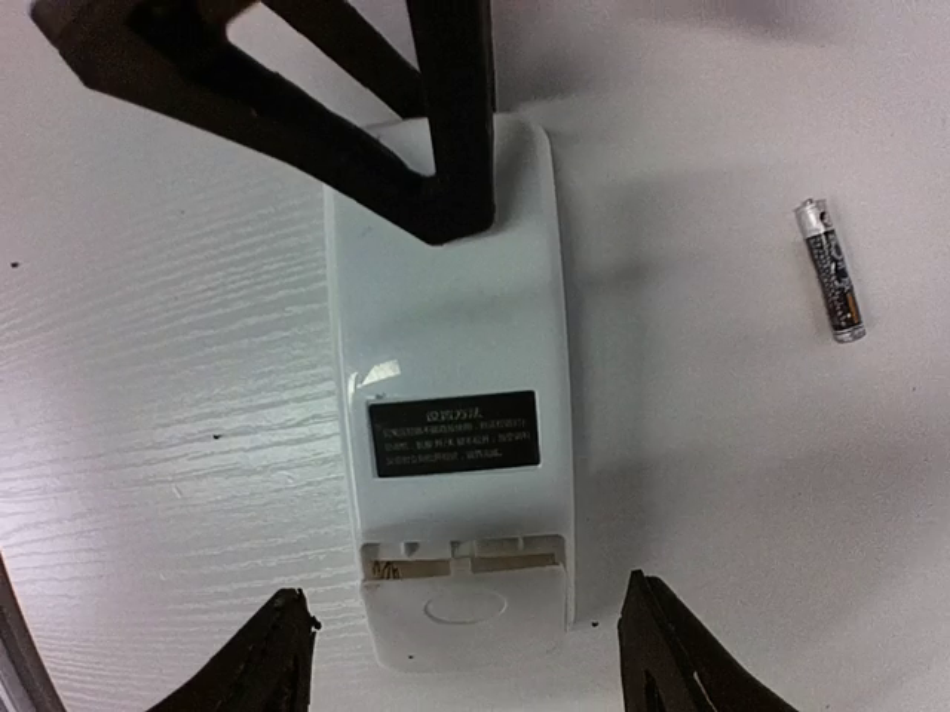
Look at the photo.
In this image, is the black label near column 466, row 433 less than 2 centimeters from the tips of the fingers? No
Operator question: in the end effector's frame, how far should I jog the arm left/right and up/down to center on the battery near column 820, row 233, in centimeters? Move the gripper 10.3 centimeters right and 6.7 centimeters up.
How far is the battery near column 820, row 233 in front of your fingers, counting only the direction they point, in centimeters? About 6.0 centimeters.
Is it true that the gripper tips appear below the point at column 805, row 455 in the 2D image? Yes.
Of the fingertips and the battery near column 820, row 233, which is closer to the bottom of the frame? The fingertips are nearer the bottom of the frame than the battery near column 820, row 233.
